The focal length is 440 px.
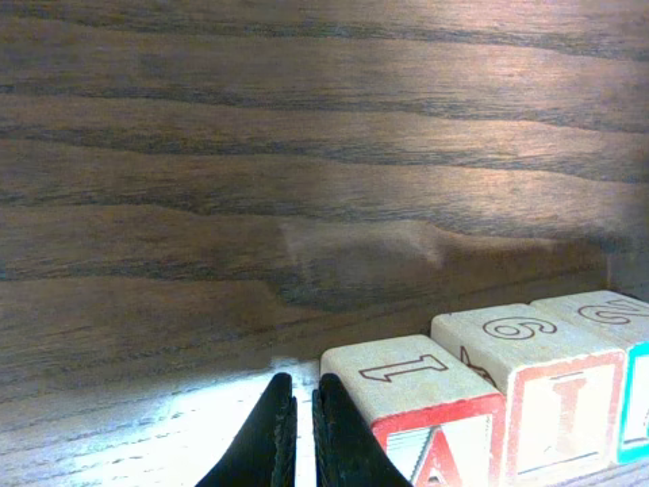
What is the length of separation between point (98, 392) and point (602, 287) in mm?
138

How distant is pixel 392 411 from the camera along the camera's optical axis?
0.082 m

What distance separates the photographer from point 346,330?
10.8 cm

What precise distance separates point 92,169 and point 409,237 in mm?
72

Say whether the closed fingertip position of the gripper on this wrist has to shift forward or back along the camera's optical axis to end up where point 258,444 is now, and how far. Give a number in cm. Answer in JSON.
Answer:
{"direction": "back", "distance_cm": 3.2}

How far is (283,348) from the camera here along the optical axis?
10.4cm

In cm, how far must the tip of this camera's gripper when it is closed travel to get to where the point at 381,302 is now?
3.2

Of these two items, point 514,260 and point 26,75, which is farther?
point 514,260

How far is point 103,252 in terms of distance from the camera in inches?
3.42

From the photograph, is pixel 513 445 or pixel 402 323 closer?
pixel 513 445

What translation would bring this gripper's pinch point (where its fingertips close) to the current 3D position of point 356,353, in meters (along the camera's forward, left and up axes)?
(0.008, -0.013, 0.008)

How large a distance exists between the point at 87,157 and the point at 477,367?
0.300ft

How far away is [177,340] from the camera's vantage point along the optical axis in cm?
9.5

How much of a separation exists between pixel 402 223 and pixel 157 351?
0.064 metres

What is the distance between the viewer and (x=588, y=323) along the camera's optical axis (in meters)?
0.108

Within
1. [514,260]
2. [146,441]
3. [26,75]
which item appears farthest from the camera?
[514,260]

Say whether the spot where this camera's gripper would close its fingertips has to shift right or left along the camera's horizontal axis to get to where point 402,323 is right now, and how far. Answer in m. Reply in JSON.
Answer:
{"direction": "right", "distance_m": 0.026}

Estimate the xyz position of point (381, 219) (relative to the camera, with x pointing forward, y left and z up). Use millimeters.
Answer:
(106, -13, 6)

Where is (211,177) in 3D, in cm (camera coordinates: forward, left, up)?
(9.1, 2.4, 1.4)

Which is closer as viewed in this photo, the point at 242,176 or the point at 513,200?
the point at 242,176

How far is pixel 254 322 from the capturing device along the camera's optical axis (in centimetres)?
10.0

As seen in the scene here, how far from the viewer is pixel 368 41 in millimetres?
96

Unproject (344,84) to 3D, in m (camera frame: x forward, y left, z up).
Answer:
(0.096, -0.004, 0.035)

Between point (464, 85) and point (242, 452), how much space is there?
9.2cm

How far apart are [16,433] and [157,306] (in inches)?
1.55

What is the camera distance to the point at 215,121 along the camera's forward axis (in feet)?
0.293

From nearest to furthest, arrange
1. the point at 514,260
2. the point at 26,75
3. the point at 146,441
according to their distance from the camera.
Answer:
the point at 26,75, the point at 146,441, the point at 514,260
